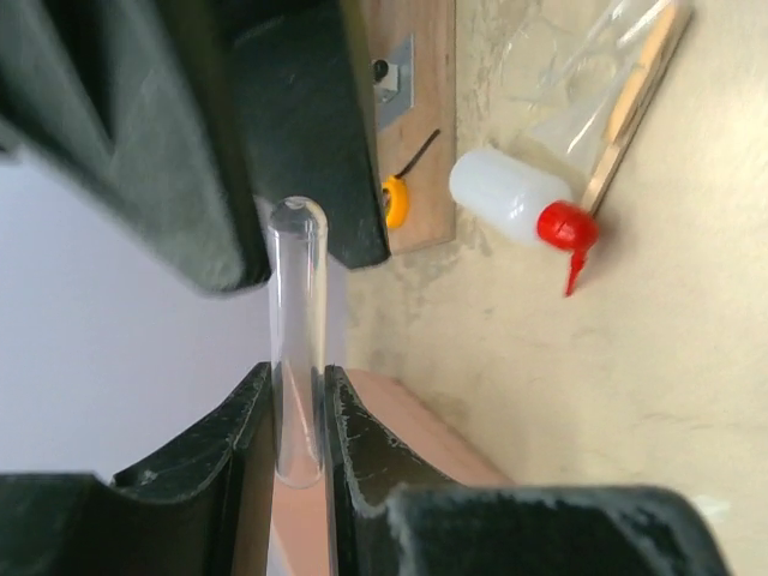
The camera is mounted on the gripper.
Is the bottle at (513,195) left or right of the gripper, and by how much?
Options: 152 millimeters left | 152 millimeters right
152 millimeters right
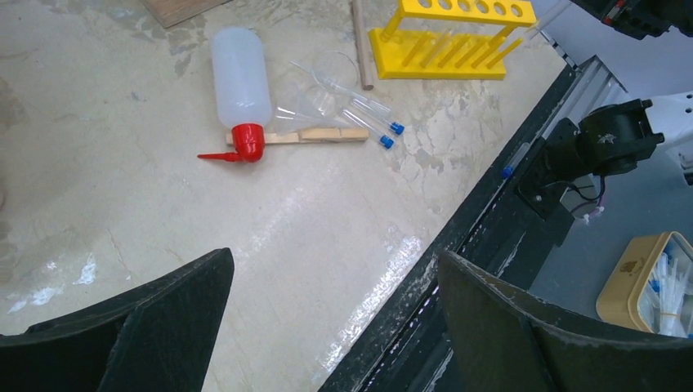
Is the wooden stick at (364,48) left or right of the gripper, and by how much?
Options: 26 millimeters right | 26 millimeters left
26 millimeters right
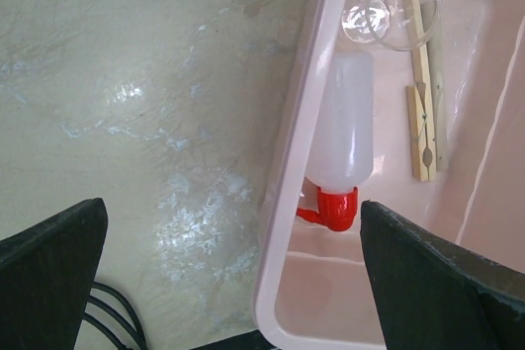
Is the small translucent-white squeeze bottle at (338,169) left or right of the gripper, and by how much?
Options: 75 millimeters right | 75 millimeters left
75 millimeters right
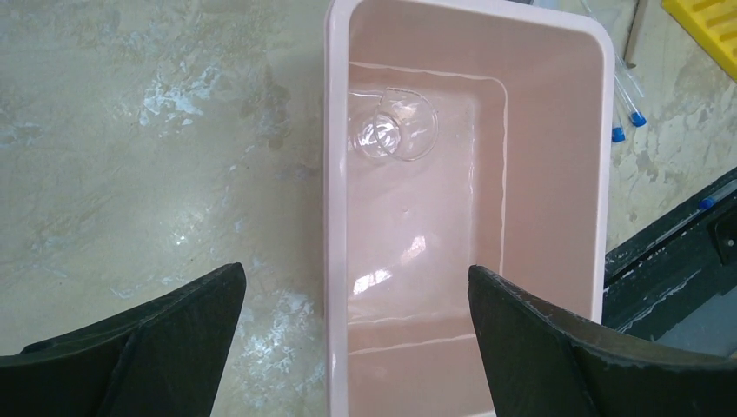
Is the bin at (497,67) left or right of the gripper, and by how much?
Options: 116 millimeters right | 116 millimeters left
116 millimeters right
